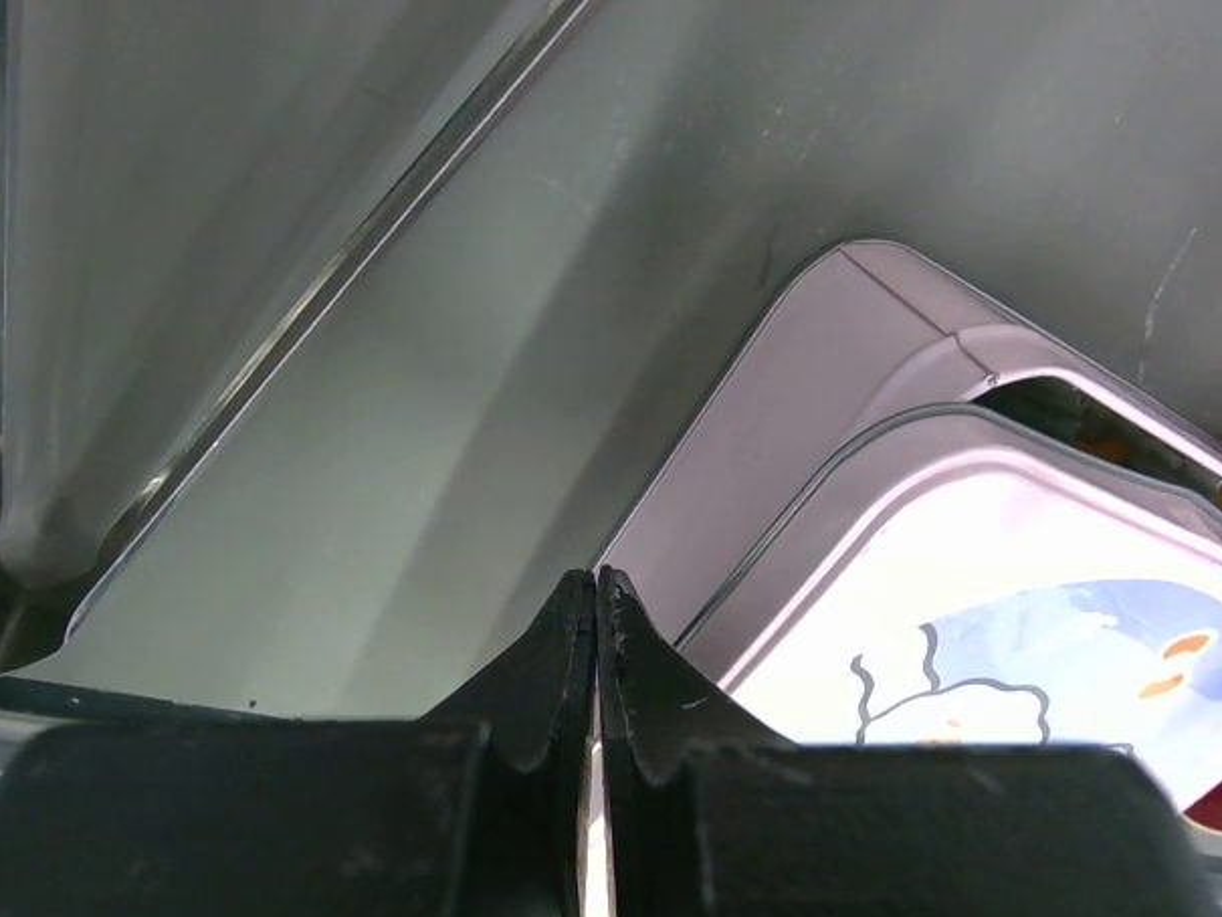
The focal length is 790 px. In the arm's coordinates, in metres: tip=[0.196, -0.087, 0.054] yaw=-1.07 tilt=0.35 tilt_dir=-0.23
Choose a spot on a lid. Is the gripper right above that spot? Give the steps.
Lid: at (980, 584)
Going straight down, the gripper lands at: (551, 463)
Offset right in the image ~ 0.061 m
Offset up in the image ~ 0.010 m (as if seen from straight overhead; perspective puts the point's pixel below the landing spot)
Image right, in the arm's axes = (cos(yaw), sin(yaw)) = (cos(-1.07), sin(-1.07)) = (0.480, -0.877)
Image up, in the arm's axes = (-sin(yaw), cos(yaw)) = (0.877, 0.480)
Move = offset right * image right + offset up * image up = 0.061 * (0.480, -0.877) + 0.010 * (0.877, 0.480) = (0.038, -0.049) m
Target = tip + move = (0.196, -0.087) + (0.038, -0.049) = (0.234, -0.136) m
Distance to move = sqrt(0.038**2 + (-0.049)**2) = 0.062 m
Lined up (within 0.02 m)? 0.062 >= 0.02, so no
